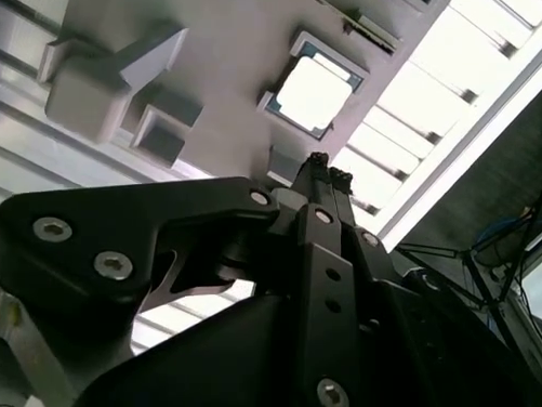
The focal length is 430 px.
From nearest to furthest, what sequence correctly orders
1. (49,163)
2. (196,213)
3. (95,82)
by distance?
(196,213)
(95,82)
(49,163)

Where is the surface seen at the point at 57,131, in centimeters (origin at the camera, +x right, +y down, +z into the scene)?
(-17.2, -5.8, 35.3)

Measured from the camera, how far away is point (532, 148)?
122.2 centimetres

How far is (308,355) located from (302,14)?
0.270m

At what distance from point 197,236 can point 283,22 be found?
0.235m

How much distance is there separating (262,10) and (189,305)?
0.290 m

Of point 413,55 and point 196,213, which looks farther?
point 413,55

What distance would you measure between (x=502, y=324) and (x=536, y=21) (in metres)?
0.947

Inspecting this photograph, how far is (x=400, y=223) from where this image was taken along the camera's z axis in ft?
1.243

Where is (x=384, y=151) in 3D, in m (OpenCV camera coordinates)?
(0.092, -0.042, 0.346)

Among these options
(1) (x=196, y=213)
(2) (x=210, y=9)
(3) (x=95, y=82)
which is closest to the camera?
(1) (x=196, y=213)

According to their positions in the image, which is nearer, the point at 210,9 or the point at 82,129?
the point at 82,129

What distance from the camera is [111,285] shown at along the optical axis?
71 millimetres

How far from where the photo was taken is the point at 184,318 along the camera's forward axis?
1.486 ft

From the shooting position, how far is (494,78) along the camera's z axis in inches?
12.24

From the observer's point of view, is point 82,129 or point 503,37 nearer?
point 82,129

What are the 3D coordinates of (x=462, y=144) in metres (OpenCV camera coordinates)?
(0.153, -0.047, 0.338)

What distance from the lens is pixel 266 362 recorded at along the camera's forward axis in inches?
2.87

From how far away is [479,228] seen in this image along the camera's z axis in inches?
54.09

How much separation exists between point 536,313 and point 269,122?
1.425 metres

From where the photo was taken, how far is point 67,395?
6.5 cm

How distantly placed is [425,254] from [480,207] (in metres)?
0.233

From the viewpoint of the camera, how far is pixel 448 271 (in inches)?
53.58
